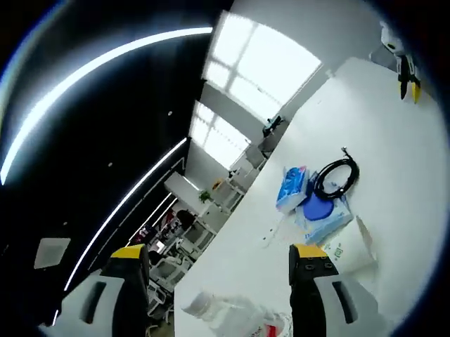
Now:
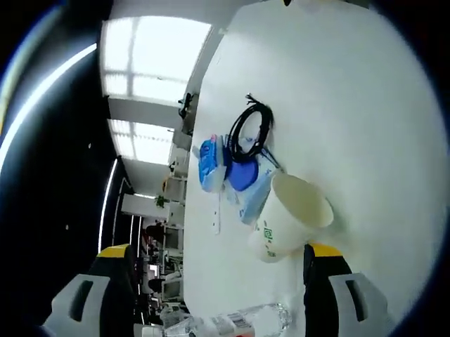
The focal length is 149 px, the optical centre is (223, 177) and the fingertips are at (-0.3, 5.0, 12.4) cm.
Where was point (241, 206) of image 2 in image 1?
[308, 231]
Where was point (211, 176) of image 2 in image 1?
[289, 198]
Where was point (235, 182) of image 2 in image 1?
[308, 212]
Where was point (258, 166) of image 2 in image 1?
[333, 207]
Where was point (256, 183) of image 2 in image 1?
[327, 219]
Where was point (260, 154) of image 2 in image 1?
[339, 199]
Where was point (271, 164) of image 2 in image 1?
[346, 210]
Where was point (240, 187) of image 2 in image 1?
[311, 217]
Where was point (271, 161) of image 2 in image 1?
[346, 207]
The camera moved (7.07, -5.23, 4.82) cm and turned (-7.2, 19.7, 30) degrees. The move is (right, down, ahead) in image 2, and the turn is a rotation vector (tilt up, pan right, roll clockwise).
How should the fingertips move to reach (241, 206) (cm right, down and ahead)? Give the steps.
Same point in image 1: (308, 231)
Lens distortion: large, but it has little effect on this depth
With the camera's turn undone = (308, 231) rotated by (7.2, -19.7, -30) degrees = (258, 176)
Parallax in y = 176 − 206 = -30 px
Pixels from centre = 176 − 177 = -1 px
Depth = (focal length × move down − pixels from centre × move ahead) / parallax = (149 × (-5.23) − (-1) × 4.82) / (-30) = (-779.27 − (-4.82)) / (-30) = -774.45 / (-30) = 25.8 cm
Right of the camera = (x − centre x) × depth / focal length = (241 − 223) × 25.8 / 149 = 3.1 cm
Down from the camera = (y − centre y) × depth / focal length = (206 − 177) × 25.8 / 149 = 5.0 cm
Offset = (right, down, depth) − fingertips = (3.1, 5.0, 25.8) − (-0.3, 5.0, 12.4) = (3.4, 0.0, 13.4) cm
Between the fingers? no
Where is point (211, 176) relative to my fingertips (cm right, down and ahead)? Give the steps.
Same point in image 1: (289, 198)
Lens distortion: too large to triangulate
Depth ≈ 35.8 cm
Right of the camera = (x − centre x) × depth / focal length = (211 − 223) × 35.8 / 149 = -2.9 cm
Down from the camera = (y − centre y) × depth / focal length = (176 − 177) × 35.8 / 149 = -0.2 cm
Offset = (right, down, depth) − fingertips = (-2.9, -0.2, 35.8) − (-0.3, 5.0, 12.4) = (-2.6, -5.2, 23.4) cm
Between the fingers? no
